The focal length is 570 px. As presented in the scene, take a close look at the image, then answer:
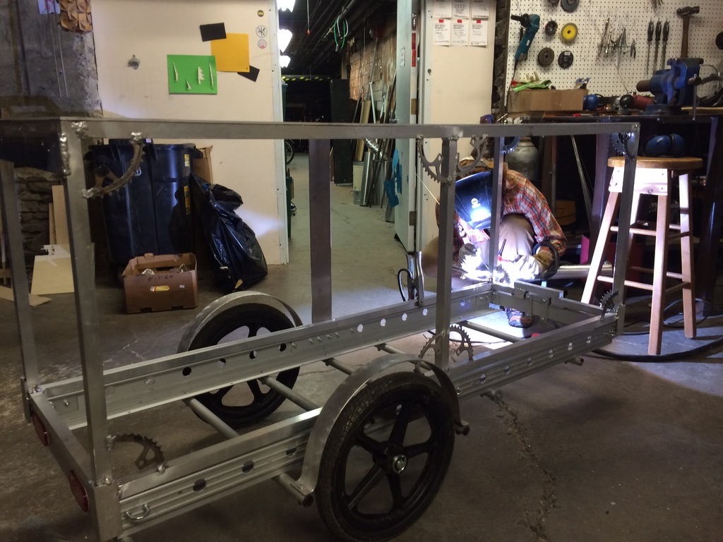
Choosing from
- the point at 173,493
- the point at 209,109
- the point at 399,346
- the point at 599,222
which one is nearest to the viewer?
the point at 173,493

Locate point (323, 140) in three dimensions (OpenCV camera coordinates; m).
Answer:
(-0.12, -0.41, 1.79)

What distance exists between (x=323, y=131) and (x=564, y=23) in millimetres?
3609

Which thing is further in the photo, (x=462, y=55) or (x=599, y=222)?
(x=462, y=55)

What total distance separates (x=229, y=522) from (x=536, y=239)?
2141 millimetres

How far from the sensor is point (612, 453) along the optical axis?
2008 millimetres

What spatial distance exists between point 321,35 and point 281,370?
416 inches

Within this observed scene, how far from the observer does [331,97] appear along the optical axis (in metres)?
9.74

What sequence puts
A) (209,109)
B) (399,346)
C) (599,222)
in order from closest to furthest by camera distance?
(399,346) < (599,222) < (209,109)

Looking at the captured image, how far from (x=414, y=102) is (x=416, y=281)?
8.44 ft

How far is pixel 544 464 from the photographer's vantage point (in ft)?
6.37

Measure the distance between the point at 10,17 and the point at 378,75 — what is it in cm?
551

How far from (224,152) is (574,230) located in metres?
2.78

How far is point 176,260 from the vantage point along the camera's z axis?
3.83 meters

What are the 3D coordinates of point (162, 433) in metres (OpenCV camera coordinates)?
(-0.75, 0.61, 2.14)

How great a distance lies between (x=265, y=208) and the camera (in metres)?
4.52

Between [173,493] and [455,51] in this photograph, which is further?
[455,51]

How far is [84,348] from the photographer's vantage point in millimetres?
1077

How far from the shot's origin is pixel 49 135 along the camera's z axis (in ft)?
3.49

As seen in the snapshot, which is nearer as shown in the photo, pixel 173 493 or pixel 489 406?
pixel 173 493

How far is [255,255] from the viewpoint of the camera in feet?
13.3

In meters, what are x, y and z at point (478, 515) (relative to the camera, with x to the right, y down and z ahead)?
(0.34, 0.72, 1.68)

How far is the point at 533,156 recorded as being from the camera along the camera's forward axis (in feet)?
13.6
